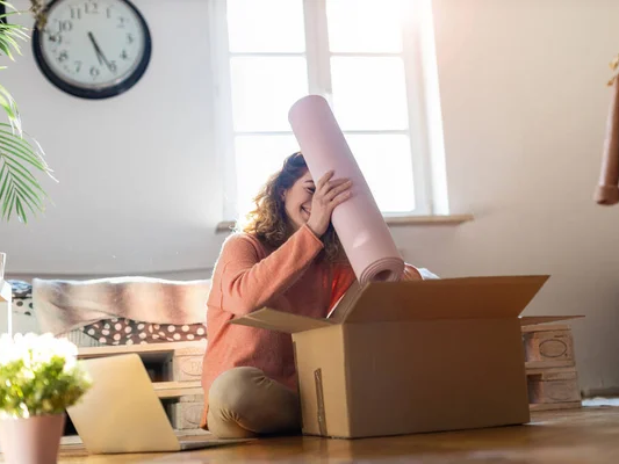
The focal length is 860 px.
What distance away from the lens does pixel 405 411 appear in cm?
156

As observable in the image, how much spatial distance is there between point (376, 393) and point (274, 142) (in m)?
2.17

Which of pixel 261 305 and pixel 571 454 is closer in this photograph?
pixel 571 454

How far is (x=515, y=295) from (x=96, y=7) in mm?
2360

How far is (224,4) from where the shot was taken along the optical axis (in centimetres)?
361

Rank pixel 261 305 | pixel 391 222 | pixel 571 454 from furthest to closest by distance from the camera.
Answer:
pixel 391 222
pixel 261 305
pixel 571 454

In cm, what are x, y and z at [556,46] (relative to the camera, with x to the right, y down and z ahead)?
(107, -80, 372)

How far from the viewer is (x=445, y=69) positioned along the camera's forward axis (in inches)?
143

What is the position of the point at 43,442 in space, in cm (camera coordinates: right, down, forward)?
(-36, 28, 116)

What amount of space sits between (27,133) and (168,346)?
1.08 meters

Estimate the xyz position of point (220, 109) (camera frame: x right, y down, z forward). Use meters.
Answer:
(-0.36, -0.50, 3.51)

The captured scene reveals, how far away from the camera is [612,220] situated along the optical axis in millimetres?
3660

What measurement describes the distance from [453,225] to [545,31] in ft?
3.16

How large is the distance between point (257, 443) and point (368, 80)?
232 cm

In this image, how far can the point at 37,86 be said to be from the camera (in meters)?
3.29

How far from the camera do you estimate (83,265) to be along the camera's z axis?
10.6ft

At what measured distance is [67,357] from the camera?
1170 millimetres

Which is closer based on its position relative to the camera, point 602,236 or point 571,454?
point 571,454

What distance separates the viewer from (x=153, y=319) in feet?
9.23

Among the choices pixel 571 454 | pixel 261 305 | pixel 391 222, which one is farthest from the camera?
pixel 391 222

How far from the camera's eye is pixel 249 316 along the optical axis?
1.62 meters

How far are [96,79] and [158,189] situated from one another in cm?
48
